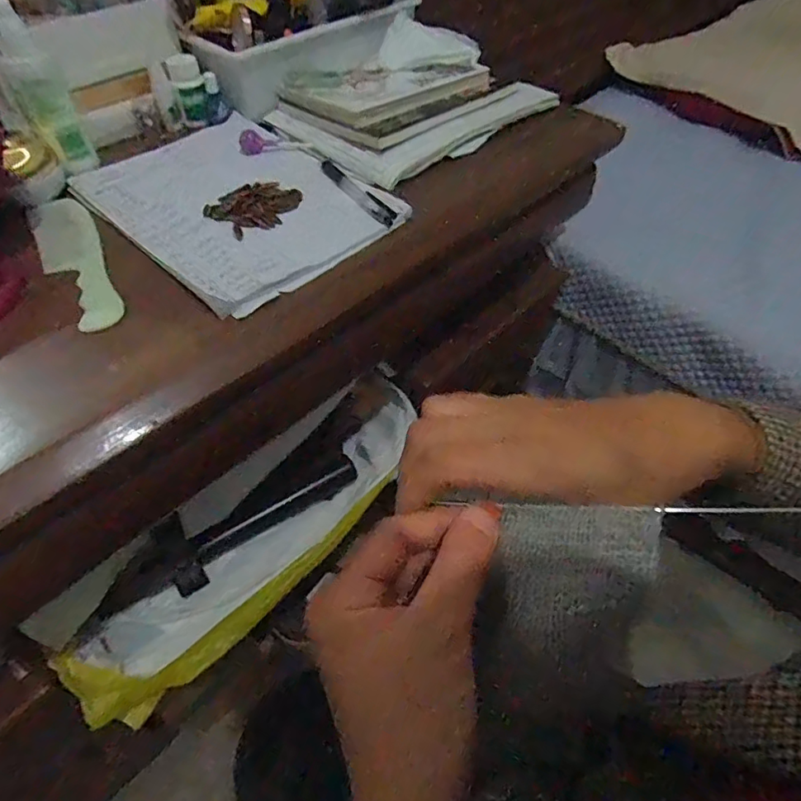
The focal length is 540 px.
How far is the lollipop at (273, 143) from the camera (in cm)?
58.3
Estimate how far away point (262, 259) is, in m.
0.52
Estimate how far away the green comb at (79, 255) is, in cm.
47.2
